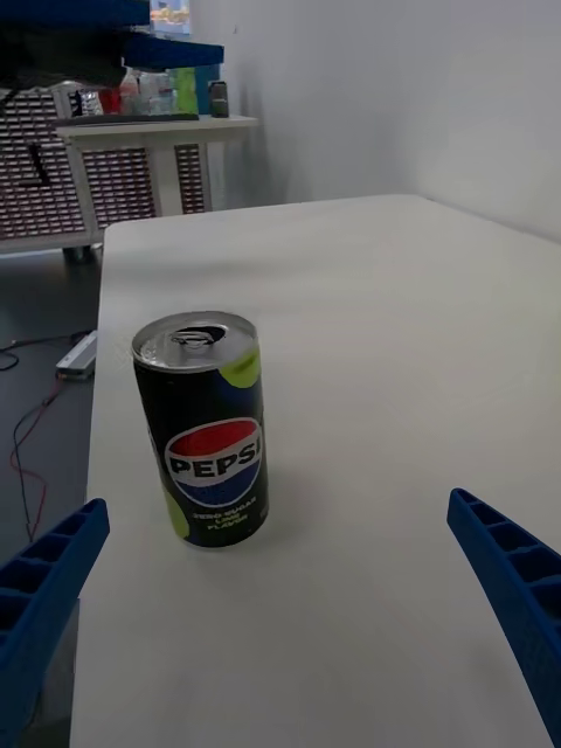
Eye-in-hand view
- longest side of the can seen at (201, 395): 109 mm.
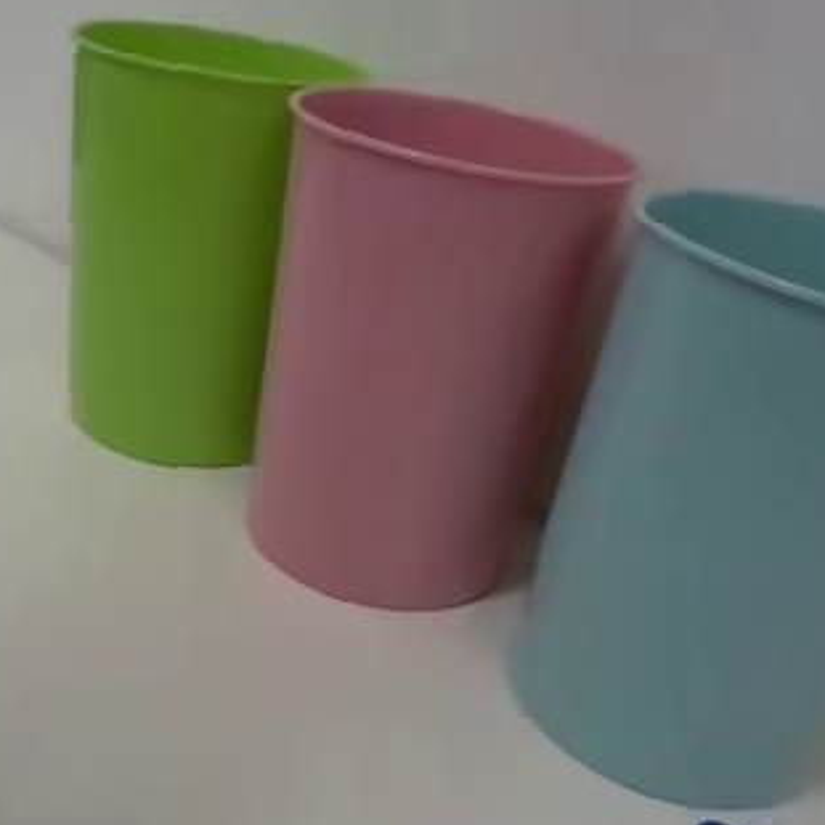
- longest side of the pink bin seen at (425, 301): 267 mm.
